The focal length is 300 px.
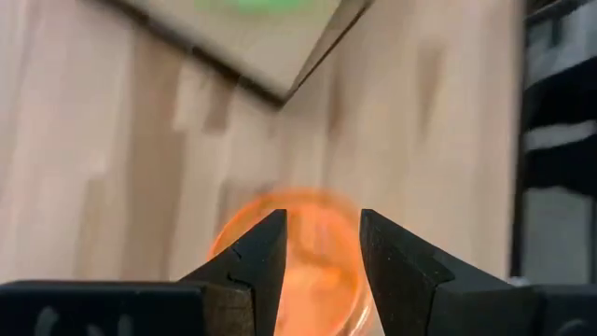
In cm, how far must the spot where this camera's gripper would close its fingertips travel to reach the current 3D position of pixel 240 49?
16.6

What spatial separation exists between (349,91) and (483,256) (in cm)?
22.9

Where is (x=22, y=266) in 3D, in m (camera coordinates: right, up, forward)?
(-0.200, -0.069, 0.216)

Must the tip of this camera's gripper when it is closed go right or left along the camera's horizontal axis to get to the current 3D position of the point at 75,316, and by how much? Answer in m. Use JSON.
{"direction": "left", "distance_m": 0.036}

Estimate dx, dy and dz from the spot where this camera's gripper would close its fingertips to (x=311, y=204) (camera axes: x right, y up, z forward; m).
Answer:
(-0.001, -0.012, 0.166)

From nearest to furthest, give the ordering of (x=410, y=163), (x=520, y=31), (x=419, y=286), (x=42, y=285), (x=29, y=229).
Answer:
(x=42, y=285) → (x=419, y=286) → (x=29, y=229) → (x=410, y=163) → (x=520, y=31)

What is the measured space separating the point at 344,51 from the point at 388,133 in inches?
3.58

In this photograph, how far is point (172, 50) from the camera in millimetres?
250

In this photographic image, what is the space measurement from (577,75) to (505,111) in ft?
0.275

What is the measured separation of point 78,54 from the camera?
0.760 feet

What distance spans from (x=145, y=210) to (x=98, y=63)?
12.1cm

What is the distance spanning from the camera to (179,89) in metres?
0.251

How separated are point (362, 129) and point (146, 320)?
27.6cm

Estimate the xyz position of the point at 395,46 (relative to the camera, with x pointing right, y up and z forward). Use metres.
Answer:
(0.097, 0.127, 0.308)

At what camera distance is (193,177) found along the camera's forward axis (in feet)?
0.822

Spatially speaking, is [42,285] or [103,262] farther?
[103,262]

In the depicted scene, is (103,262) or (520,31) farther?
(520,31)

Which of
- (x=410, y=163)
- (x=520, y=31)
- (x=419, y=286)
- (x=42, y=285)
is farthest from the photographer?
(x=520, y=31)

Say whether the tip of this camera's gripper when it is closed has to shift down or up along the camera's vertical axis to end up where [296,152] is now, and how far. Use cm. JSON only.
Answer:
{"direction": "up", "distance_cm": 3.5}

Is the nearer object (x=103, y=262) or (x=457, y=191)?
(x=103, y=262)

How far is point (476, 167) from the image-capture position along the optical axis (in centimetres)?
32.7

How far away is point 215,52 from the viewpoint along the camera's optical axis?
0.754 feet

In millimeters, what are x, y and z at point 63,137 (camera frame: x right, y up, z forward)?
(-180, 25, 227)

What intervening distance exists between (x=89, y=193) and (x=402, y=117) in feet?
0.937

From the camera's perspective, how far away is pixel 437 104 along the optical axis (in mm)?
318

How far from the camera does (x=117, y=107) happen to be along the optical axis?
237 millimetres

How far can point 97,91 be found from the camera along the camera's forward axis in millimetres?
234
